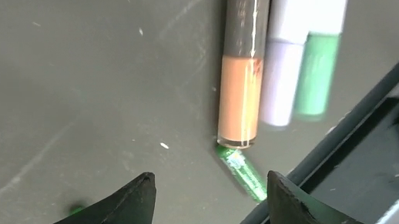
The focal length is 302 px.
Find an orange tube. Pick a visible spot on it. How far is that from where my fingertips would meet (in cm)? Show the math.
Where the fingertips would meet: pixel (210, 179), depth: about 14.9 cm
Orange tube: pixel (241, 86), depth: about 22.7 cm
Ahead = object depth - fingertip depth = 22.7 - 14.9 = 7.8 cm
Right of the fingertips: about 2.4 cm
Down from the fingertips: about -6.0 cm
Distance = sqrt(ahead^2 + right^2 + down^2) = sqrt(7.8^2 + 2.4^2 + (-6.0)^2) = 10.1 cm
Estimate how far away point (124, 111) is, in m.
0.229
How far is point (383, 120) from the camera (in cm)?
32.7
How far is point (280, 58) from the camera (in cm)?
23.1
